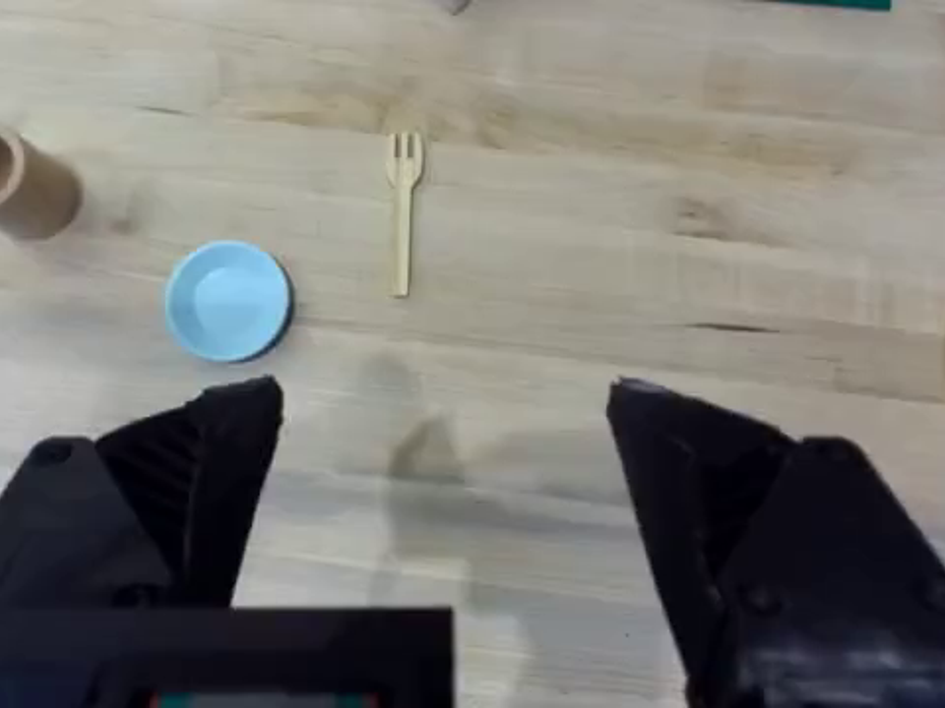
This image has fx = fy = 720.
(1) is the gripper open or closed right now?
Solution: the gripper is open.
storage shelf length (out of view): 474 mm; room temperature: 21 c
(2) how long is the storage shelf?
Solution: the storage shelf is 474 mm long.
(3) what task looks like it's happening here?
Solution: maybe picking up or arranging tableware
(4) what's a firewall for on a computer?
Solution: blocking unwanted network traffic
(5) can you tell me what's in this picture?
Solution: a robot gripper's black fingers are over a light wooden surface with a small light-blue dish, a little fork and a brown cylindrical object on it.
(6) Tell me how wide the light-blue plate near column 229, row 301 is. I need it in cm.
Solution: The light-blue plate near column 229, row 301: about 8.0 cm.
